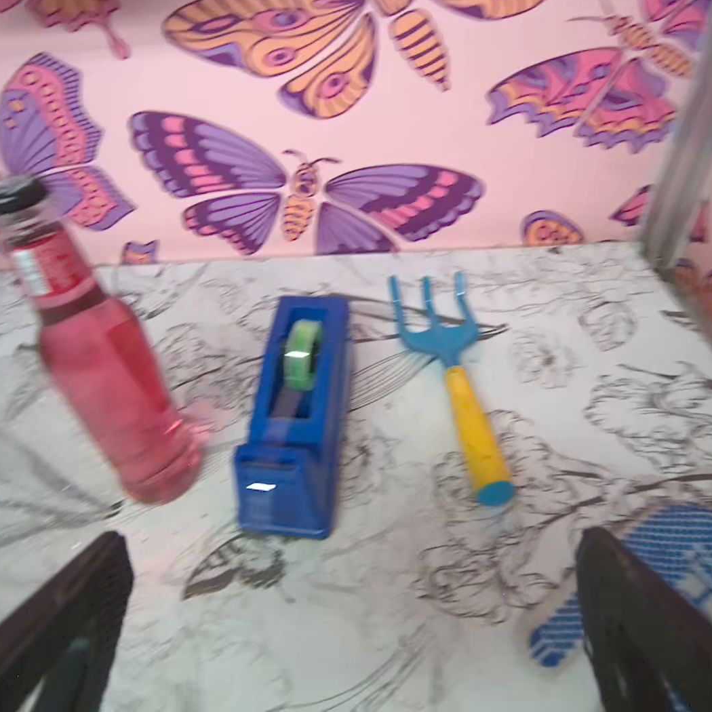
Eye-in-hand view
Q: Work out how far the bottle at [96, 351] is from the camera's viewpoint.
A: 23.9 centimetres from the camera.
